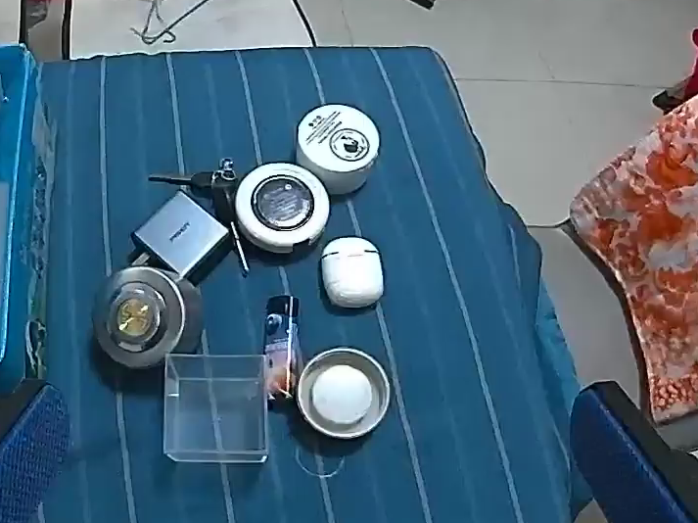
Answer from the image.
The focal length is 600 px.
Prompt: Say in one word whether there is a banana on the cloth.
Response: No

Prompt: Does the white earbud case seen at [351, 272] have a width larger than 100 millimeters?
Response: No

Prompt: Farther one, the object seen at [17, 174] or the white earbud case seen at [351, 272]? Answer in a sentence.
Response: Of the two, the object seen at [17, 174] and the white earbud case seen at [351, 272], the farther is the white earbud case.

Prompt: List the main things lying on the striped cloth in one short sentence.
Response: There is a white jar, a round white case with a dark center, a silver block-shaped device, a small black item, a round metal container, a clear box, a dark tube-like item, a white earbud case and a metal dish holding a round white object.

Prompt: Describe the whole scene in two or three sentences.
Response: A collection of small items, including round containers, a clear plastic box and a silver block-shaped device, sits on a blue striped cloth. Dark blue padded gripper parts show at the lower left and right corners. A pale floor lies beyond the cloth, with an orange and white patterned fabric on the right.

